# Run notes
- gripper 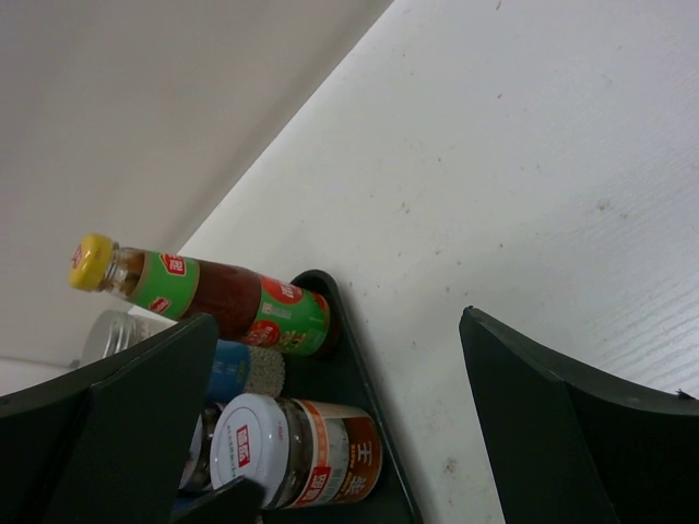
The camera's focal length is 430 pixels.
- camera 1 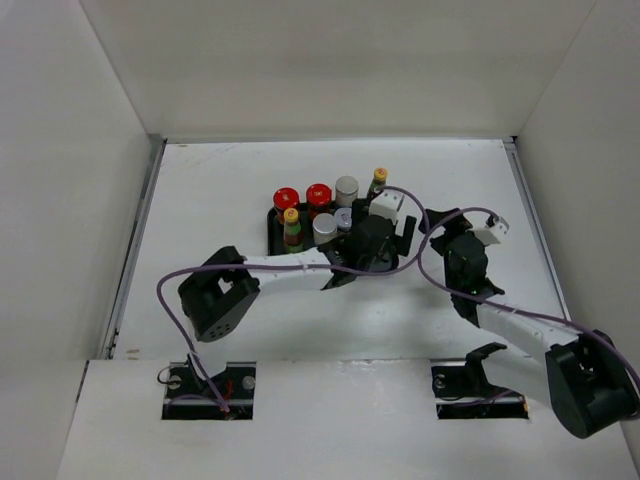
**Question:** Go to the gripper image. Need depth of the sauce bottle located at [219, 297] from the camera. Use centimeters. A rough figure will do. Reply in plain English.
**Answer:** In camera coordinates, the sauce bottle located at [219, 297] has a depth of 28 centimeters.

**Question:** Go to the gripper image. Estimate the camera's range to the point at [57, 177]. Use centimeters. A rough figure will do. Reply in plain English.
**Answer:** From the lens, the point at [57, 177] is about 55 centimeters away.

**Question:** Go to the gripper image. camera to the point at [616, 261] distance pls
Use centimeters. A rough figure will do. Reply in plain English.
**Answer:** The z-distance from the camera to the point at [616, 261] is 22 centimeters.

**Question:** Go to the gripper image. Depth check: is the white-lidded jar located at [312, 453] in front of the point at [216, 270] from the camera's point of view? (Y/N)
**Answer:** Y

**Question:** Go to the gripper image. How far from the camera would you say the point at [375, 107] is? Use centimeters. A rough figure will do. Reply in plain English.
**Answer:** The point at [375, 107] has a depth from the camera of 42 centimeters.

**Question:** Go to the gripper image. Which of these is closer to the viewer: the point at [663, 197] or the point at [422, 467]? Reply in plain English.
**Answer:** In the comparison between the point at [663, 197] and the point at [422, 467], the closer to the camera is the point at [663, 197].

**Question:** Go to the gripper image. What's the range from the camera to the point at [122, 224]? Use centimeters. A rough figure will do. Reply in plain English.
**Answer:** Looking through the camera, the point at [122, 224] is about 64 centimeters away.

